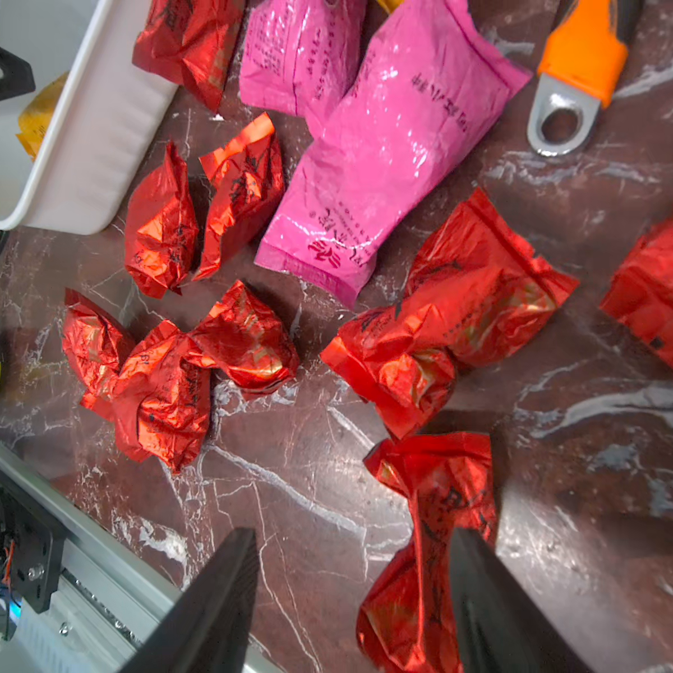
In the wrist camera image, what side-to-side and up-down translation aligns the tool tip with the yellow tea bag @ (36, 118)? I need it in cm. Format: JSON Positive means right and down. Answer: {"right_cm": -24, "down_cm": -9}
What move in the gripper's own frame would carry the fingertips to the red tea bag @ (163, 225)? I need it in cm. Format: JSON Use signs: + is right and down and forward. Answer: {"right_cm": -12, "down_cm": -4, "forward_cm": 18}
10cm forward along the gripper axis — would that still leave it short of the yellow tea bag @ (36, 118)? Format: JSON Answer: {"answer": true}
I want to know the distance between the gripper fingertips and the orange-handled wrench @ (585, 52). I need it in cm. Format: JSON Answer: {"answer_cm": 17}
